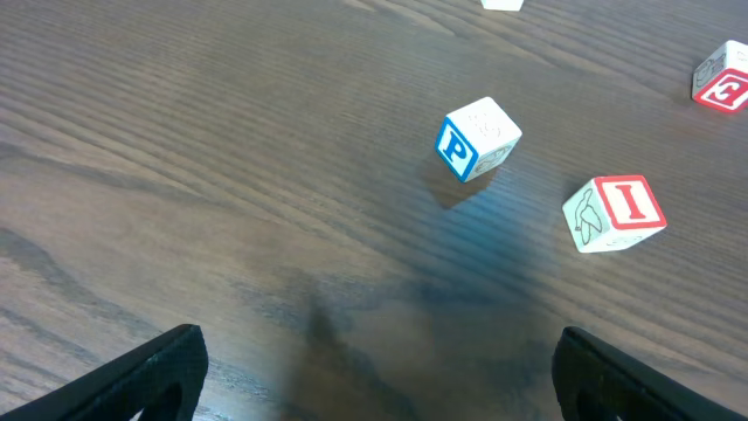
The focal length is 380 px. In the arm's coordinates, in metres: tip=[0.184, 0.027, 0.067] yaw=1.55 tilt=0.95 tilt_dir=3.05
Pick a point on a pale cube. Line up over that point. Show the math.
Pale cube: pixel (614, 215)
Going straight down, the gripper lands at: (355, 373)
Gap right in the picture ≈ 0.120 m
Gap up in the picture ≈ 0.068 m
Picture right, in the arm's axes = (cos(yaw), sin(yaw)) = (cos(1.55), sin(1.55)) = (0.021, 1.000)
Picture up, in the arm's axes = (-sin(yaw), cos(yaw)) = (-1.000, 0.021)
Move = gap right × picture right + gap up × picture up = 0.120 × (0.021, 1.000) + 0.068 × (-1.000, 0.021) = (-0.065, 0.121) m
New position = tip + move = (0.184, 0.027) + (-0.065, 0.121) = (0.119, 0.148) m
Distance to move = √((-0.065)² + 0.121²) = 0.137 m
Lined up before the move (within 0.02 m)? 0.137 ≥ 0.02, so no
